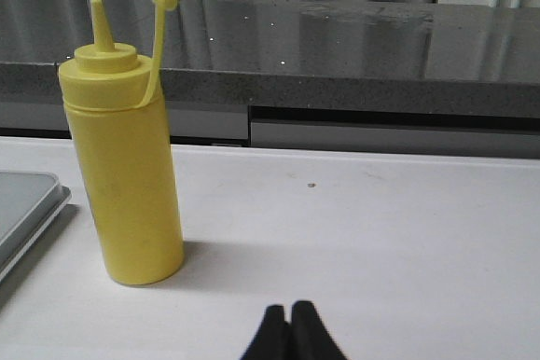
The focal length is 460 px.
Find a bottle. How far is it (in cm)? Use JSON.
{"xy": [115, 103], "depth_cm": 28.1}
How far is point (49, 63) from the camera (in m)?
0.546
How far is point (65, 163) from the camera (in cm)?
53.9
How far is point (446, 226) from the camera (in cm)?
44.2
